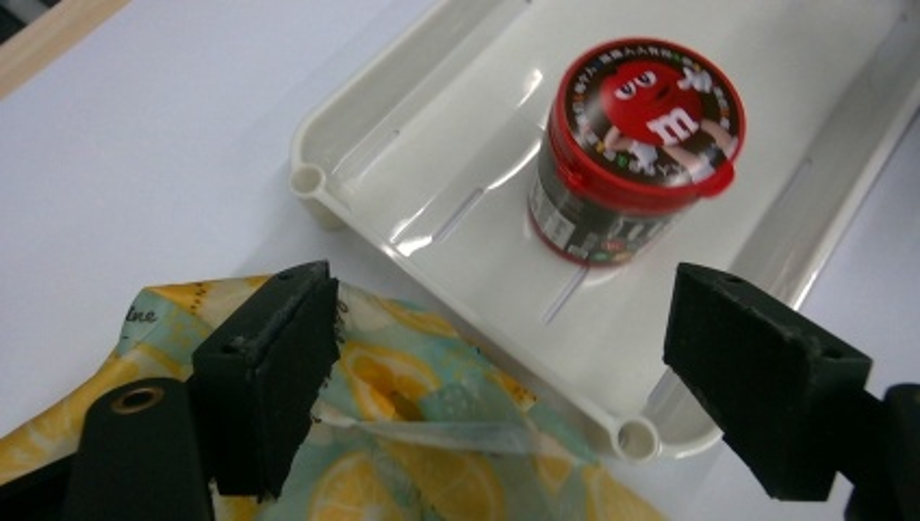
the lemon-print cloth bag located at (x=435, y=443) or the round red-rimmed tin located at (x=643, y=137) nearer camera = lemon-print cloth bag
